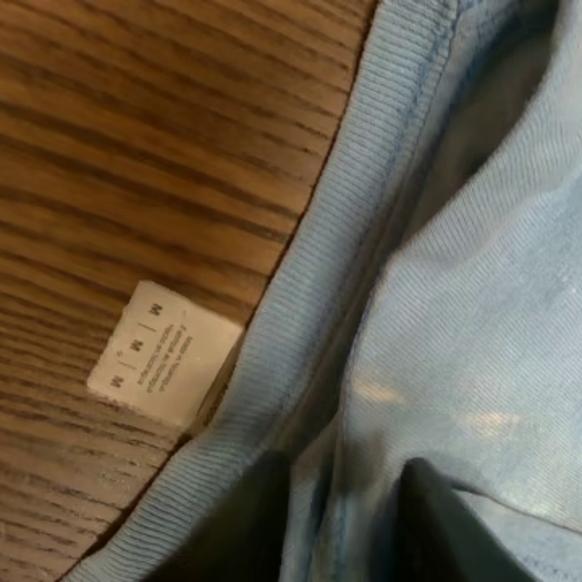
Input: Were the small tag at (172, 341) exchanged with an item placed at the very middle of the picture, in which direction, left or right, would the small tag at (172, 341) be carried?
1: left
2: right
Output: 2
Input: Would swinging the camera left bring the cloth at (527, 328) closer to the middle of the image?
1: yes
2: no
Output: 2
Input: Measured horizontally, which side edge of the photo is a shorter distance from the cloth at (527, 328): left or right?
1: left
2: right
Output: 2
